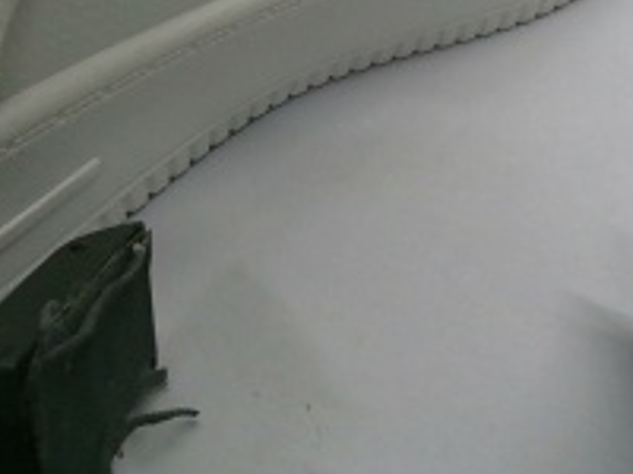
1. the depth at pixel [295, 30]?
11.9 cm.
2. What's the distance to pixel [17, 137] from the camera position?
9.3 cm.
3. between pixel [435, 418] and pixel [314, 52] which is further from camera
Pixel [314, 52].
4. Could you check if pixel [172, 162] is closer to the camera than 6 cm? True or false?
False.
5. Camera-to-pixel [251, 330] range?
11.0 cm.
6. Range to pixel [128, 1]?
9.3 cm.
7. Kindly provide the distance between pixel [17, 137] and pixel [295, 30].
5.0 cm.
